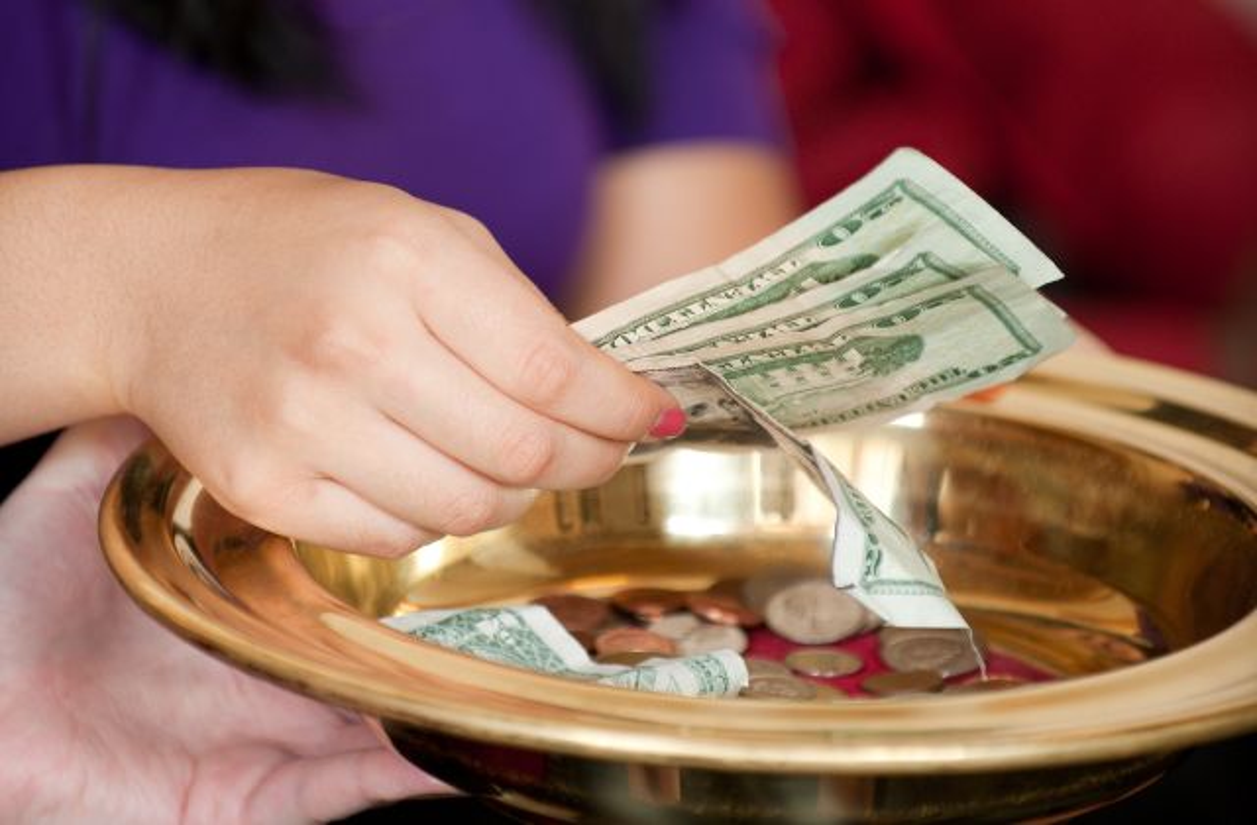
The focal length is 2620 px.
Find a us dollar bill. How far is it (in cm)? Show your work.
Pixel: (851, 342)
Opposite edges: (690, 437), (1024, 236)
Span in pixels = √((1024 − 690)² + (437 − 236)²) = 390 px
Physical span ≈ 8.5 cm
Depth = focal length × physical span ÷ span in pixels = 2620 × 8.5 ÷ 390 = 57.1 cm
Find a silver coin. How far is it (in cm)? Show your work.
Pixel: (814, 613)
Opposite edges: (765, 609), (865, 615)
Span in pixels = √((865 − 765)² + (615 − 609)²) = 100 px
Physical span ≈ 2.4 cm
Depth = focal length × physical span ÷ span in pixels = 2620 × 2.4 ÷ 100 = 62.9 cm
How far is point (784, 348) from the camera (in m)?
0.570
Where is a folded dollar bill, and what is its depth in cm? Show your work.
Pixel: (564, 653)
Opposite edges: (387, 617), (745, 684)
Span in pixels = √((745 − 387)² + (684 − 617)²) = 364 px
Physical span ≈ 7.9 cm
Depth = focal length × physical span ÷ span in pixels = 2620 × 7.9 ÷ 364 = 56.9 cm
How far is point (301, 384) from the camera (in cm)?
53.1
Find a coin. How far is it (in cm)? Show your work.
Pixel: (928, 651)
Opposite edges: (878, 643), (977, 657)
Span in pixels = √((977 − 878)² + (657 − 643)²) = 100 px
Physical span ≈ 2.3 cm
Depth = focal length × physical span ÷ span in pixels = 2620 × 2.3 ÷ 100 = 60.3 cm
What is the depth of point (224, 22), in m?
0.753
